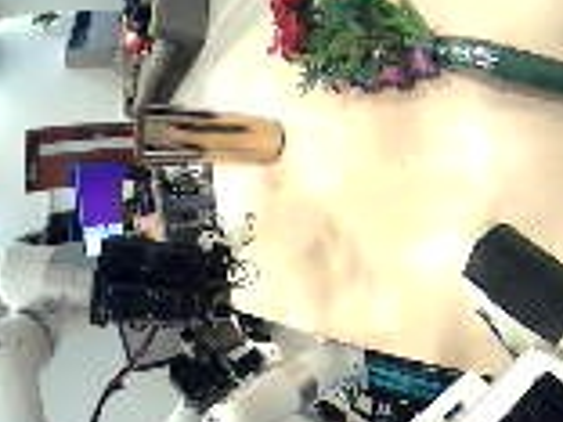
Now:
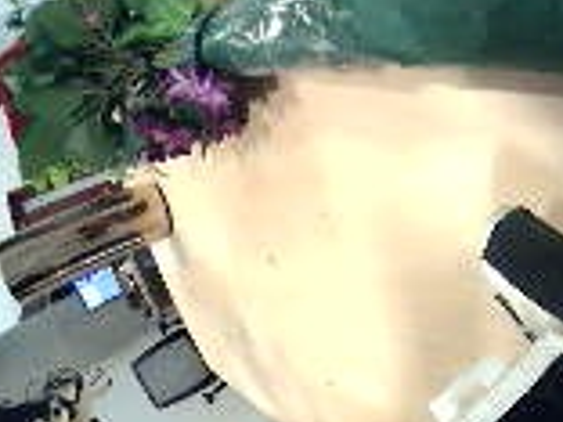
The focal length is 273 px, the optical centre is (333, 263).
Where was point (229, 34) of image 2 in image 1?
[456, 53]
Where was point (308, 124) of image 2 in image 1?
[453, 97]
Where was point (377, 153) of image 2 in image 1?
[485, 113]
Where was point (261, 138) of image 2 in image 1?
[420, 98]
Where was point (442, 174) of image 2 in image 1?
[510, 124]
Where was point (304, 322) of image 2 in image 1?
[414, 205]
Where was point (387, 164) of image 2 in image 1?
[489, 118]
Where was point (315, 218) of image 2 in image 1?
[445, 139]
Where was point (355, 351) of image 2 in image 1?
[449, 216]
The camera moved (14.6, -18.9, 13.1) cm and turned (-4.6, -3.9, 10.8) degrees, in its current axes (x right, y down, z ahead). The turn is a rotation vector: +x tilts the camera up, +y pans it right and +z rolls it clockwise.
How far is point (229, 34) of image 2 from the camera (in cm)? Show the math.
In image 1: (456, 53)
Lens distortion: too large to triangulate
Estimated depth ≈ 8.3 cm
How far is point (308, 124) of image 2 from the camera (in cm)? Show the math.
In image 1: (453, 97)
Lens distortion: too large to triangulate
Estimated depth ≈ 14.7 cm
